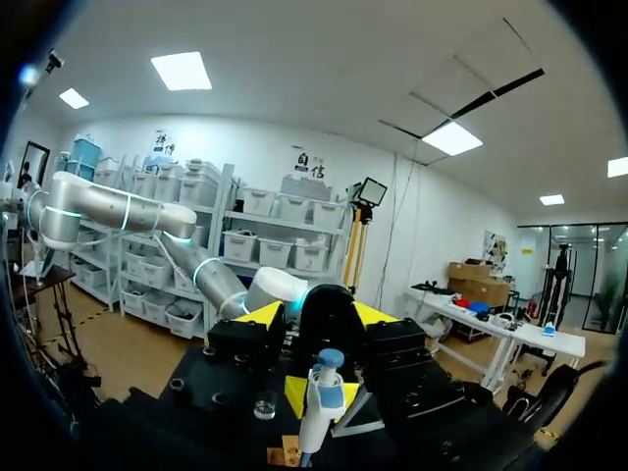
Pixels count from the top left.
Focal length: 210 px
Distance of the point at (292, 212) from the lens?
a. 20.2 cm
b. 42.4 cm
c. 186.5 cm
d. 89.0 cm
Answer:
c. 186.5 cm
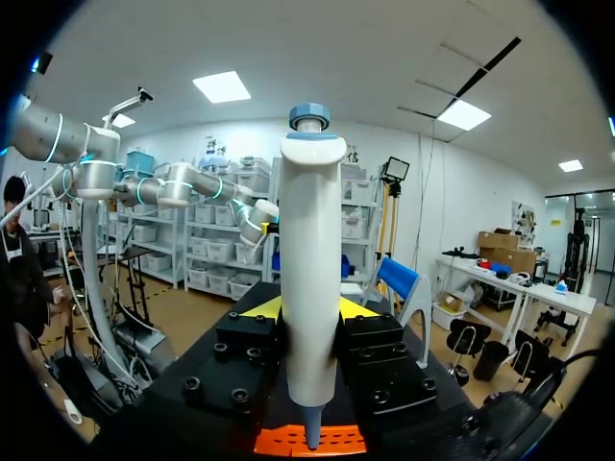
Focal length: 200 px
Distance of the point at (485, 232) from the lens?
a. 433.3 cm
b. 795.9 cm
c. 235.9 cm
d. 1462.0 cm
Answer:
c. 235.9 cm
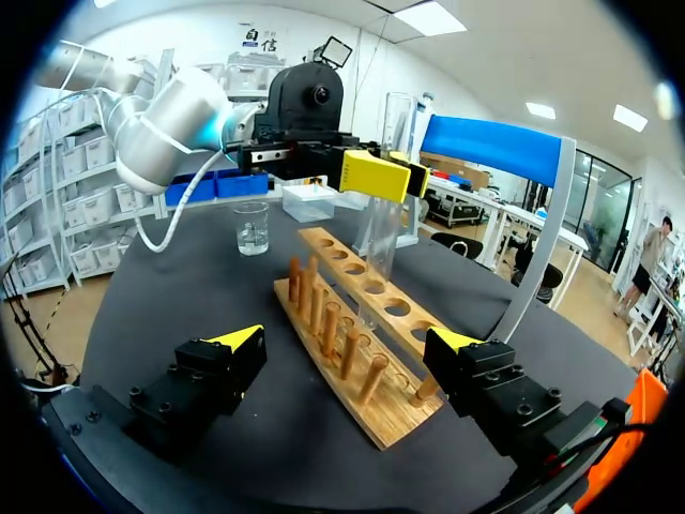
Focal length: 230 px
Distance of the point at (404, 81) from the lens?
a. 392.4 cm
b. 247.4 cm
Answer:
b. 247.4 cm
